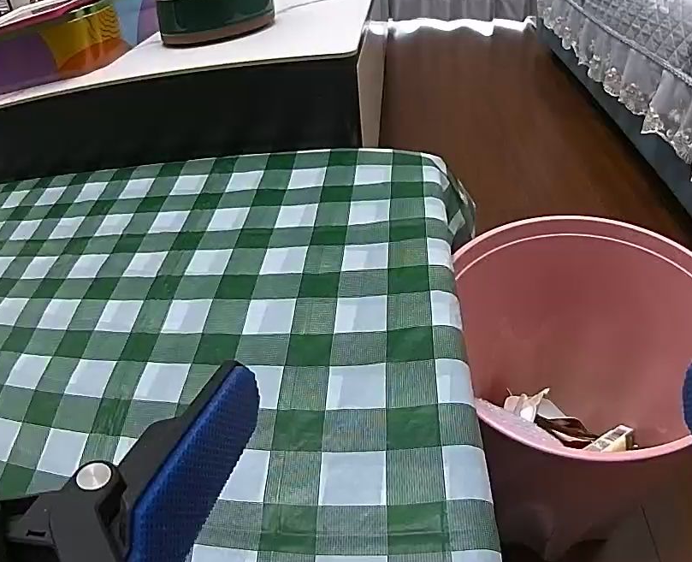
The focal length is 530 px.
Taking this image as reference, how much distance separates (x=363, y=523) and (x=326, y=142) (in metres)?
0.377

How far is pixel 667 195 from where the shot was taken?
91.0cm

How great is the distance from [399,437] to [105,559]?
0.218 m

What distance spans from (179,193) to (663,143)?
0.829 meters

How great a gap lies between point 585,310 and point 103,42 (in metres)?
0.600

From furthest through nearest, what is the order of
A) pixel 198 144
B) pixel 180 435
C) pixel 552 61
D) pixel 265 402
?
pixel 552 61 > pixel 198 144 > pixel 265 402 > pixel 180 435

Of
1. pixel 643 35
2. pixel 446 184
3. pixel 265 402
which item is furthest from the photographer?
pixel 643 35

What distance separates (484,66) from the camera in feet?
5.248

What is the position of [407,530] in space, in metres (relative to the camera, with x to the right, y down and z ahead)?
(0.023, 0.116, 0.224)

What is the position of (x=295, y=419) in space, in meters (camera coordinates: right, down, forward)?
(-0.030, 0.075, 0.281)

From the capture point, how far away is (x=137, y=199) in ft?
1.585

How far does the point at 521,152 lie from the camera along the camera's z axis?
1.117 metres

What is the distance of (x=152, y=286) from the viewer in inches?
15.03

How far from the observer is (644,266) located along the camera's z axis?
0.416 meters

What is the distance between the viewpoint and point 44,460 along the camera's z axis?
27.1cm

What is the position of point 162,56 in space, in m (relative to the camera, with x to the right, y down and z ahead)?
(-0.215, -0.238, 0.524)

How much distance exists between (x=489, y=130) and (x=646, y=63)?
454 millimetres

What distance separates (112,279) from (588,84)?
4.144 ft

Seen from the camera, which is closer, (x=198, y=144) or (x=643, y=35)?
(x=198, y=144)

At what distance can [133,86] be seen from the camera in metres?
0.483

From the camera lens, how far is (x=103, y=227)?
0.454 meters
